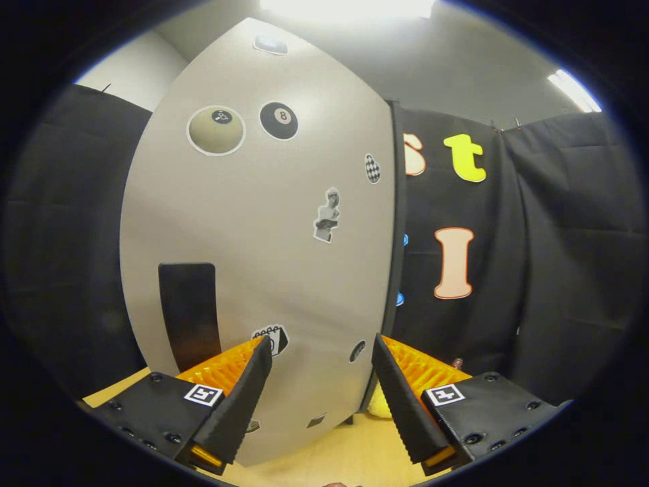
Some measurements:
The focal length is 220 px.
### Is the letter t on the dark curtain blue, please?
No, it's yellow.

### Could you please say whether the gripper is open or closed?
It is open.

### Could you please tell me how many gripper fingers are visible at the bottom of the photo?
There are two gripper fingers.

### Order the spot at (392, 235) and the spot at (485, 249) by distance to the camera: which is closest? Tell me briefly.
Closer: the spot at (392, 235)

